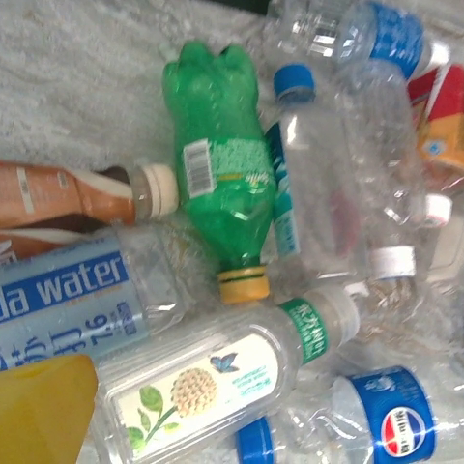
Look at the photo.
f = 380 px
Question: Suppose the green bottle located at (225, 171) and the blue label located at (399, 415) trade spots. Would the green bottle located at (225, 171) then be the one farther left in the image?
Answer: no

Question: Without any mirroring error, which side of the gripper does the blue label located at (399, 415) show up on in the camera image, left or right?
Answer: right

Question: If the image were displayed upside down on a monitor, which of the green bottle located at (225, 171) or the blue label located at (399, 415) would a viewer see further down the screen?
Answer: the green bottle

